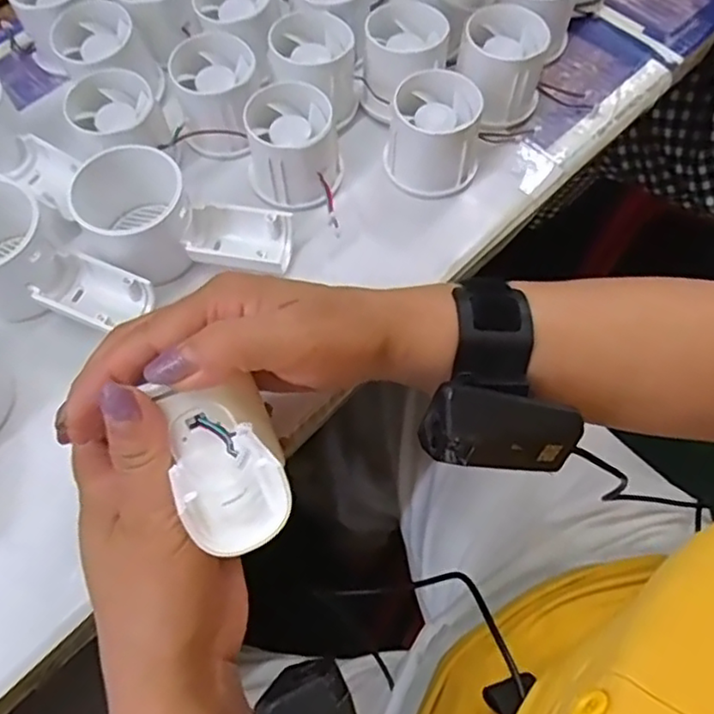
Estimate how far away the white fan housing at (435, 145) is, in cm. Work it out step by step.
Edges: (433, 68), (433, 197)
Real span ≈ 7.8 cm
Span in the image = 197 - 68 = 129 px
Focal length ≈ 650 px
Depth = focal length * real span / span in the image = 650 * 7.8 / 129 = 39.3 cm
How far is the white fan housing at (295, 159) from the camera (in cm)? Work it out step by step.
Edges: (292, 80), (292, 209)
Real span ≈ 7.7 cm
Span in the image = 209 - 80 = 129 px
Depth = focal length * real span / span in the image = 650 * 7.7 / 129 = 38.8 cm
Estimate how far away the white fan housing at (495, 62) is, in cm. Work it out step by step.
Edges: (503, 3), (503, 128)
Real span ≈ 7.9 cm
Span in the image = 128 - 3 = 125 px
Depth = focal length * real span / span in the image = 650 * 7.9 / 125 = 41.1 cm
